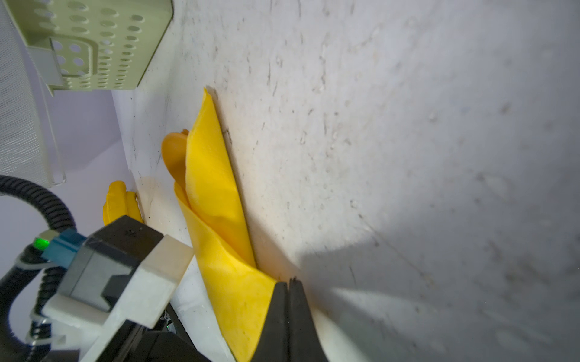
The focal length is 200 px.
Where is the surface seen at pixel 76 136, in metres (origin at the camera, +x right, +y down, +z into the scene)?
(-0.517, -0.088, 0.501)

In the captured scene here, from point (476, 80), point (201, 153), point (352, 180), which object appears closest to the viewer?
point (476, 80)

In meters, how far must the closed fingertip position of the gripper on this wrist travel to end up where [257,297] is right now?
0.024

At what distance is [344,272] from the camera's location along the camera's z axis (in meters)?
0.081

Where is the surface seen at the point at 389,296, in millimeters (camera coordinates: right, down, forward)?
(35, 39, 69)

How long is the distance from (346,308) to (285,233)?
0.130ft

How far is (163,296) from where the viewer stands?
3.88 inches

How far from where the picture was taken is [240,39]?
0.331 feet

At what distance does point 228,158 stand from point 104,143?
0.607 meters

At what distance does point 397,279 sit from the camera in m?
0.066

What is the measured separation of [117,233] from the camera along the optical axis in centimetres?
10.1

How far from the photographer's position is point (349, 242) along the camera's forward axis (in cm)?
7.7

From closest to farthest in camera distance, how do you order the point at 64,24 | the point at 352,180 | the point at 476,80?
the point at 476,80
the point at 352,180
the point at 64,24

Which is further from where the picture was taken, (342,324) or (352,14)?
(342,324)

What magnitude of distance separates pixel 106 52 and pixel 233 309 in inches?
8.95

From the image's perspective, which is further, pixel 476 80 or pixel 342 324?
pixel 342 324

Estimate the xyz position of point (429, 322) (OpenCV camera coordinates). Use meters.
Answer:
(0.043, 0.042, 0.061)

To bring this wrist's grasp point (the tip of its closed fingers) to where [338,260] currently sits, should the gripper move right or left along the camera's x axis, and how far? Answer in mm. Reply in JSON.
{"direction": "right", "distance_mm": 22}

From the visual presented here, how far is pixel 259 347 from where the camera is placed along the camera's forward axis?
2.37 inches

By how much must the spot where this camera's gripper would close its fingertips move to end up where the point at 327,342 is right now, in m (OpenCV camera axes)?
(0.020, 0.023, 0.001)

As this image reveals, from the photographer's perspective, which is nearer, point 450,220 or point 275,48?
point 450,220

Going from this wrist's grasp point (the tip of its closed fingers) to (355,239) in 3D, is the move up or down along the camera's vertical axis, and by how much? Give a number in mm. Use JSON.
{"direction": "up", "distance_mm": 28}

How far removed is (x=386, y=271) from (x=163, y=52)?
0.760 feet

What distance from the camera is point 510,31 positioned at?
0.133 ft

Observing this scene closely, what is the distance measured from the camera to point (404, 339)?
0.221 ft

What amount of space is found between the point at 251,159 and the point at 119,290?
0.084 m
